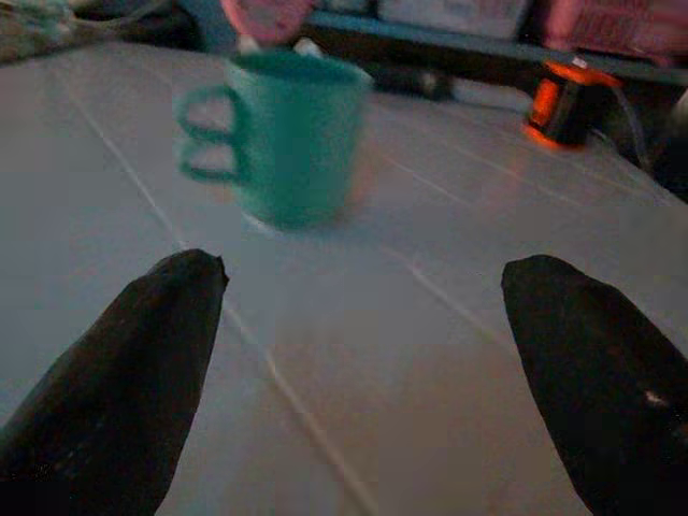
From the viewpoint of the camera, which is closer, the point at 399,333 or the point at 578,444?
the point at 578,444

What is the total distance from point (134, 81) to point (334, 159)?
0.38 metres

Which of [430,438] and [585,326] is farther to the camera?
[430,438]

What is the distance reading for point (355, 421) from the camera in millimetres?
166

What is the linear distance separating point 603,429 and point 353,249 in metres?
0.20

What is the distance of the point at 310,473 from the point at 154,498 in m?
0.09

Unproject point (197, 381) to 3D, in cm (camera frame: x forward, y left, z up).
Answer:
(8.1, 2.7, -2.5)

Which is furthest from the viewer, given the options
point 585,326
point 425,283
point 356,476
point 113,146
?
point 113,146

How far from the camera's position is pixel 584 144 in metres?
0.54

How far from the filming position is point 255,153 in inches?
9.76

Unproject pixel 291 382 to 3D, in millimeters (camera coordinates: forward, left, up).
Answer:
(178, 21, -54)

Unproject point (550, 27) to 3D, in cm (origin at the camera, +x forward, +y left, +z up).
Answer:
(65.9, -31.2, 33.6)

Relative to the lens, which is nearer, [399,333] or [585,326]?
[585,326]

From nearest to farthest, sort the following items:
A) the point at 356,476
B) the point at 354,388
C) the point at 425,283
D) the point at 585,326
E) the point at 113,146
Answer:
the point at 585,326 → the point at 356,476 → the point at 354,388 → the point at 425,283 → the point at 113,146

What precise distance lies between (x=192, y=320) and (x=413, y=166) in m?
0.34

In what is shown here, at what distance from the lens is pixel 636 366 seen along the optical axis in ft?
0.20

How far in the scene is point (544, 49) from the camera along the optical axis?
2.185 feet

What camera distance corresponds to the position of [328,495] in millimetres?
141

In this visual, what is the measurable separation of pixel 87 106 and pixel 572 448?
475 millimetres

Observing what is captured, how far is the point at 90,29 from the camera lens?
697mm

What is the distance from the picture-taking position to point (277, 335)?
19.9cm

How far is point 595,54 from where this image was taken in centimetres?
67.2

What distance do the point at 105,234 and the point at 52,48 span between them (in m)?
0.51
